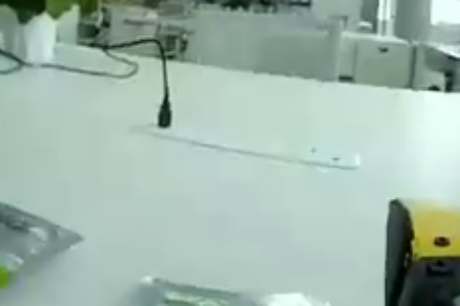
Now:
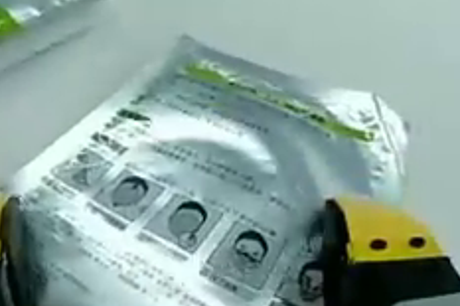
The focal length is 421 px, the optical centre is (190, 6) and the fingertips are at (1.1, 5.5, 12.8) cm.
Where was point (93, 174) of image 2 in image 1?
out of view
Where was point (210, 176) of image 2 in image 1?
out of view
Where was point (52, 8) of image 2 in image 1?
[30, 256]
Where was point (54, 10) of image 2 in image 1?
[32, 258]
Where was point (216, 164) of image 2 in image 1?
out of view
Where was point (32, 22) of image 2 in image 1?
[18, 269]
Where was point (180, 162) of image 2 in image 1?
out of view
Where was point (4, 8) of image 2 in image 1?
out of view
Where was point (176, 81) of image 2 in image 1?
out of view
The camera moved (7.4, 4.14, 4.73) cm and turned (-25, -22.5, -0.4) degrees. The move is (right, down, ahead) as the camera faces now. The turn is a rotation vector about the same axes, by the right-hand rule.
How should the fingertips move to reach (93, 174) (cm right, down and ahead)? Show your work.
Same point in image 1: out of view, so can't triangulate
Depth by eye ≈ 13.5 cm
Right of the camera ≈ -3.4 cm
Down from the camera ≈ 5.9 cm
Offset = (right, down, depth) − fingertips = (-3.4, 5.9, 13.5) − (1.1, 5.5, 12.8) = (-4.5, 0.4, 0.7) cm
Between the fingers? maybe
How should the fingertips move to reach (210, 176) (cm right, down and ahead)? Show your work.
Same point in image 1: out of view, so can't triangulate
Depth by eye ≈ 13.5 cm
Right of the camera ≈ 0.7 cm
Down from the camera ≈ 5.8 cm
Offset = (right, down, depth) − fingertips = (0.7, 5.8, 13.5) − (1.1, 5.5, 12.8) = (-0.4, 0.3, 0.7) cm
Between the fingers? maybe
